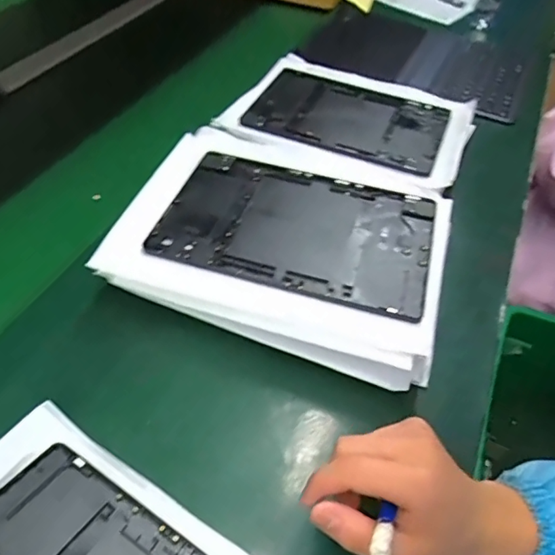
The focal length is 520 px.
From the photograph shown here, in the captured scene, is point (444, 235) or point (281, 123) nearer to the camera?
point (444, 235)

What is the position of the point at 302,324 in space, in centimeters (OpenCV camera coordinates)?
(2.0, 3.7, 40.8)

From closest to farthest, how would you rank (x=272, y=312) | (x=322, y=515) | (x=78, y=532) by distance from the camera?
(x=322, y=515) < (x=78, y=532) < (x=272, y=312)

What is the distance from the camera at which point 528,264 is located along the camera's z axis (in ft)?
2.867

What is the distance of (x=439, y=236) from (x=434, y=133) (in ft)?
0.714

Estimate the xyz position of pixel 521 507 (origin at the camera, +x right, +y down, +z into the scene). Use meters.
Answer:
(0.156, 0.146, 0.333)

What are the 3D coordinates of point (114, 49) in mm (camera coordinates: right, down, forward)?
(-355, -495, 1136)

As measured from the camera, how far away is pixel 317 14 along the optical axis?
3.117 feet

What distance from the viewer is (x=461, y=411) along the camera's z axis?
424 mm

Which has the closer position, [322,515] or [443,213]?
[322,515]

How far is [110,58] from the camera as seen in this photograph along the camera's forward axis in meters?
1.139

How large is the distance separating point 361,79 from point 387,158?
16.1cm

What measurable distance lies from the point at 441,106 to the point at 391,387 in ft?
1.387

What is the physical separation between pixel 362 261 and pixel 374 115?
29.4cm

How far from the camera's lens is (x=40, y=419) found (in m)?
0.376

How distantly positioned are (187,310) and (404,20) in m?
0.718

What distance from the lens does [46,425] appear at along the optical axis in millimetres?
374

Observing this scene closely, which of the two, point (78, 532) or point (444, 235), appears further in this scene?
point (444, 235)

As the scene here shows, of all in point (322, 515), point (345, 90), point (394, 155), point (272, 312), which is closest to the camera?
point (322, 515)

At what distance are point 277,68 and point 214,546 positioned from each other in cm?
61.3

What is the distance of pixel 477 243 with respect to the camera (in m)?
0.545

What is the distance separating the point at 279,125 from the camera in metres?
0.637

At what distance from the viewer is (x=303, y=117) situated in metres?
0.647
